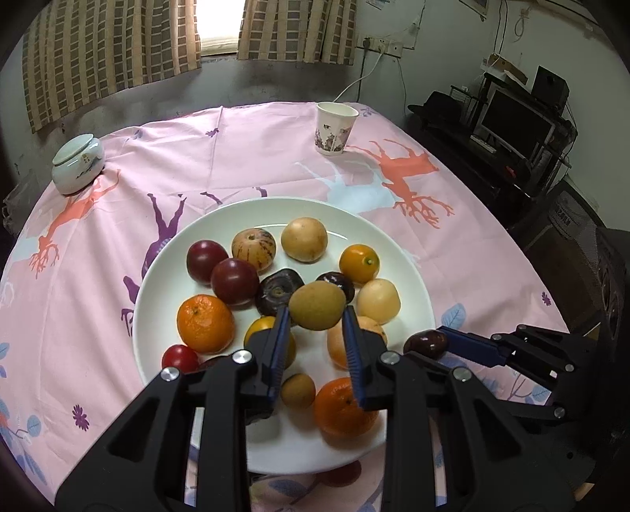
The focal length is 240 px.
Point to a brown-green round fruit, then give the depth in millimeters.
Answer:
(317, 304), 113 millimeters

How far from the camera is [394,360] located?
0.253 ft

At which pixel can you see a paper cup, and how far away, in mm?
(336, 128), 358 mm

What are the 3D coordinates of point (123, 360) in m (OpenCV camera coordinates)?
(-0.173, 0.099, 0.151)

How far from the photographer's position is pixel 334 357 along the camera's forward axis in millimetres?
167

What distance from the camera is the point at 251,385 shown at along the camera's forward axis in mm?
69

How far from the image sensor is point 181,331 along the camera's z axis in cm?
15.2

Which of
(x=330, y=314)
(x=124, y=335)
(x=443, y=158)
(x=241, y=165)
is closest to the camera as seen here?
(x=330, y=314)

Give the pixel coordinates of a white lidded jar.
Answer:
[78, 164]

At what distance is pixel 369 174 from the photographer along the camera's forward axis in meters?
0.362

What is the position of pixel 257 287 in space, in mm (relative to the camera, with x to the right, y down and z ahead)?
(-47, 30, 192)

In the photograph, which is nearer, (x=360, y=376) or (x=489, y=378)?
(x=360, y=376)

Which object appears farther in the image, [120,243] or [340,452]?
[120,243]

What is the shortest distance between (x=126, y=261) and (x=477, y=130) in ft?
5.561

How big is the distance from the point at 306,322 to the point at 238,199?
0.232 meters

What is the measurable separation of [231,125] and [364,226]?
38.6 centimetres

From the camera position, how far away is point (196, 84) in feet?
2.452

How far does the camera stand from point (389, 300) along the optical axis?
7.54 inches

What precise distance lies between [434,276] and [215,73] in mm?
1055

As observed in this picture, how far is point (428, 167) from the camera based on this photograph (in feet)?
1.294

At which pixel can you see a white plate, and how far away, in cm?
(400, 269), 22.6 cm
